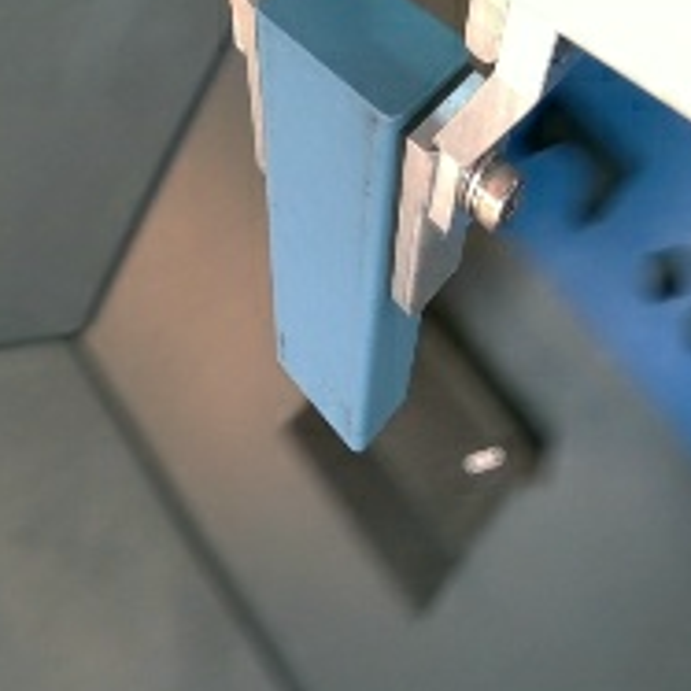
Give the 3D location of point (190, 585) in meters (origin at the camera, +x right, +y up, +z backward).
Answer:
(-0.114, -0.132, -0.422)

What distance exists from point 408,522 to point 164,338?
0.214 meters

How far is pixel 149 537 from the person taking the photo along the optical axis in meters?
0.429

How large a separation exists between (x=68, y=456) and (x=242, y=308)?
0.543 ft

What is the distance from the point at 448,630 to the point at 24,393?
0.347 m

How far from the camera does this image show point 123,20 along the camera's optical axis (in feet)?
1.233

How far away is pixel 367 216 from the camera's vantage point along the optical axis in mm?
123

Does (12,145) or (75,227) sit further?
(75,227)

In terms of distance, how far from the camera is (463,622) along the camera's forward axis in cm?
36.6

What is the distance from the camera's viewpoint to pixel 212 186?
16.33 inches

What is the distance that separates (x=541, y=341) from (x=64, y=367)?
366 mm

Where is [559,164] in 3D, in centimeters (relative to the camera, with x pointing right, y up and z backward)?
(10.4, 6.6, -28.0)

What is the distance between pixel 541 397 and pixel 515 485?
4.2 cm

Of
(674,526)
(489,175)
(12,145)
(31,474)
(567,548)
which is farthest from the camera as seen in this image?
(31,474)

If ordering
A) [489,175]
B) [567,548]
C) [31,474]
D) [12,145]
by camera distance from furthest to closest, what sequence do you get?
1. [31,474]
2. [12,145]
3. [567,548]
4. [489,175]

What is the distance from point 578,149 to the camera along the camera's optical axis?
0.915 ft

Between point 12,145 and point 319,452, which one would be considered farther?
point 12,145

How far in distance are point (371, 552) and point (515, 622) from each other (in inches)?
3.67

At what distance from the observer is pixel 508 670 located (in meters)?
0.358

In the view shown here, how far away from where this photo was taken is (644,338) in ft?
0.892

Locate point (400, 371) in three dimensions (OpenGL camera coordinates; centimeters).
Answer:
(1.7, -0.6, -17.5)

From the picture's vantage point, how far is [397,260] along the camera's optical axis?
129 millimetres

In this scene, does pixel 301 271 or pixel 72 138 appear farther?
pixel 72 138
